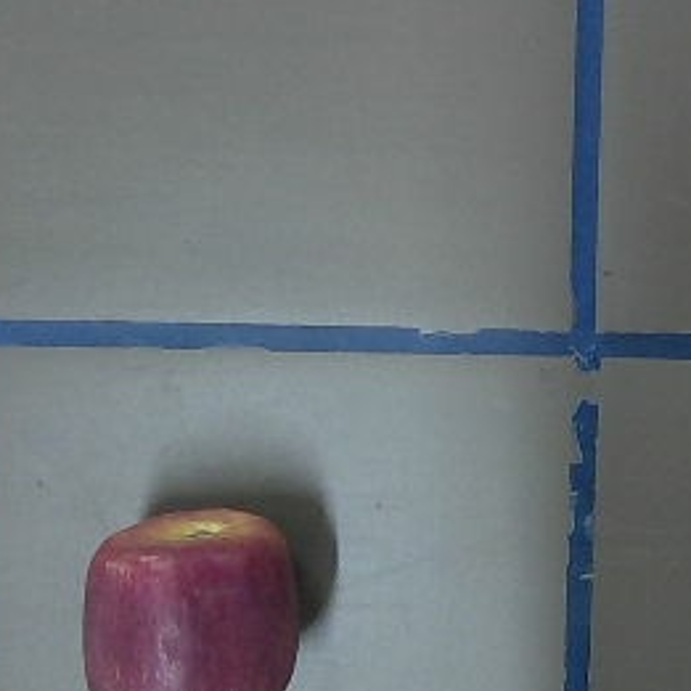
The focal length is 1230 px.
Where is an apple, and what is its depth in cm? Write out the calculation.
Location: (191, 626)
Edge pixels: (84, 629), (297, 610)
Span in the image = sqrt((297 - 84)**2 + (629 - 610)**2) = 214 px
Real span ~ 7.2 cm
Depth = focal length * real span / span in the image = 1230 * 7.2 / 214 = 41.4 cm
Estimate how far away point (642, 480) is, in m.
0.474
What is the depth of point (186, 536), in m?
0.432
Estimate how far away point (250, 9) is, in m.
0.449
